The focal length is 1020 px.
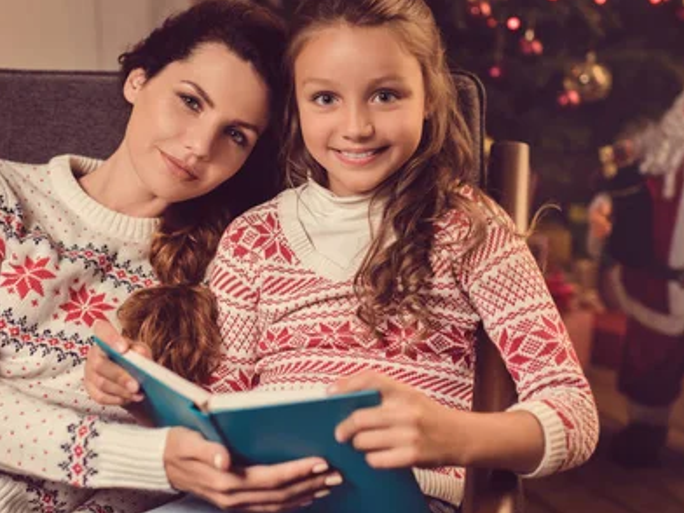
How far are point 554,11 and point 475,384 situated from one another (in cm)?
179

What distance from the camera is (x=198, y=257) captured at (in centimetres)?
141

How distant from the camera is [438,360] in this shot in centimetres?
130

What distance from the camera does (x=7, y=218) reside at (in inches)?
52.7

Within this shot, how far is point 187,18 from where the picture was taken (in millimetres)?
1395

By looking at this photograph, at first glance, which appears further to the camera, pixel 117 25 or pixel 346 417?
pixel 117 25

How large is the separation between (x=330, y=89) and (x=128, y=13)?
2.32m

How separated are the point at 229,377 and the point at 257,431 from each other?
1.34 ft

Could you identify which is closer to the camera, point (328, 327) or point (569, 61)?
point (328, 327)

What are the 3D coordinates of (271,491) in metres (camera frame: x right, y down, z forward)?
(-0.07, 0.23, 1.03)

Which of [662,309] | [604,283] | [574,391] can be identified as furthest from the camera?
[604,283]

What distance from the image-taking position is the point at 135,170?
4.58 ft

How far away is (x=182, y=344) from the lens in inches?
51.1

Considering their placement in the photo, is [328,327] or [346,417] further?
[328,327]

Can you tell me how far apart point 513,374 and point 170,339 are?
0.43 metres

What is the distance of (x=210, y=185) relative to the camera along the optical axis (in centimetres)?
136

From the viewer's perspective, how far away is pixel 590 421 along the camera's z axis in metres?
1.14

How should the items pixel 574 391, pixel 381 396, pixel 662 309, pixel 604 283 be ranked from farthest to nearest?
pixel 604 283 > pixel 662 309 > pixel 574 391 > pixel 381 396

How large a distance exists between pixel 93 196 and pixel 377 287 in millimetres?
441

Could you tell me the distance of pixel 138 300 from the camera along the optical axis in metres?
1.33

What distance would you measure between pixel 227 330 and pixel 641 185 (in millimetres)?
1660

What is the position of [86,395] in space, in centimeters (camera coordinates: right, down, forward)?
(-33, 18, 131)

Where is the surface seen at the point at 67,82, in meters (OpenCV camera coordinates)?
(-0.42, -0.27, 1.55)
